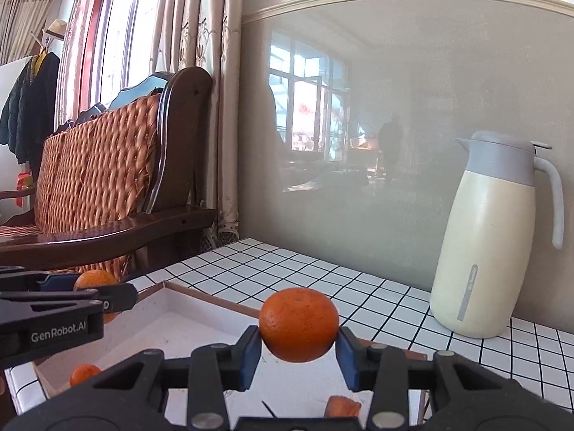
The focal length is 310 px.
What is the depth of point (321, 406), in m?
0.266
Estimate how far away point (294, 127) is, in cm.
60.9
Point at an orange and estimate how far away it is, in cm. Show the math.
Pixel: (298, 319)
Opposite edges: (259, 325), (338, 325)
Apparent size = 338 - 259 = 79 px
Real size ~ 3.6 cm
Depth = focal length * real size / apparent size = 310 * 3.6 / 79 = 14.1 cm
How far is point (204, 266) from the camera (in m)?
0.551
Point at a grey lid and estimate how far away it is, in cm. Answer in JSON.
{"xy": [492, 137], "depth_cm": 30.2}
